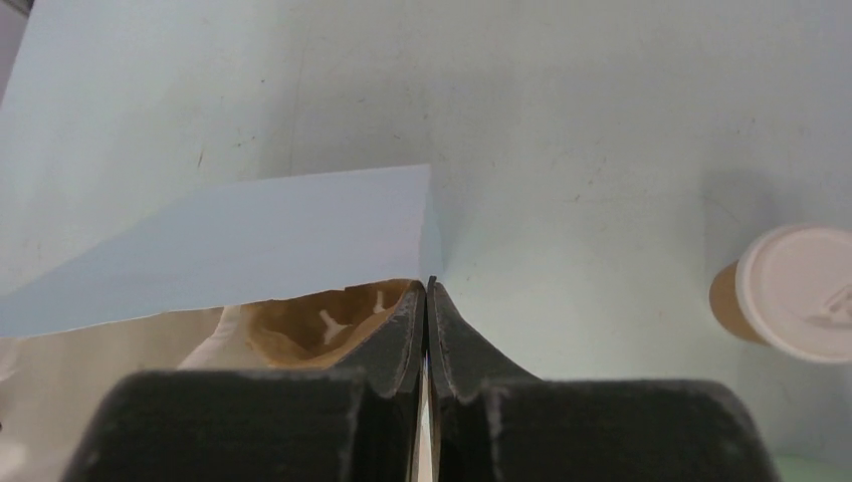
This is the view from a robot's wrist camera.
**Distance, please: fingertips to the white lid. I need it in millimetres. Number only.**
267

